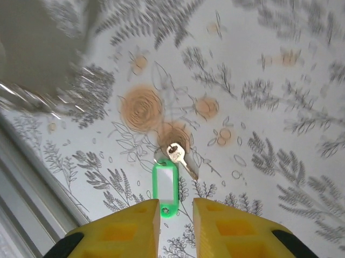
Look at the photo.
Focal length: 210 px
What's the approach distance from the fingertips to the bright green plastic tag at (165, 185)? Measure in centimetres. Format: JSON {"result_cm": 6.9}
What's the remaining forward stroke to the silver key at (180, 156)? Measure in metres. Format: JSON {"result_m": 0.078}
